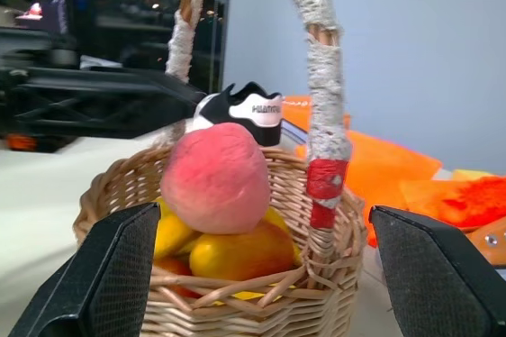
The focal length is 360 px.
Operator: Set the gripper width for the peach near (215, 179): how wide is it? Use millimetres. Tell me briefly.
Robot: The true width of the peach near (215, 179) is 64 millimetres.
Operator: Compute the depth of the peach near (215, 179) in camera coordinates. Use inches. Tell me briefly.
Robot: From the lens, the peach near (215, 179) is about 8.0 inches away.
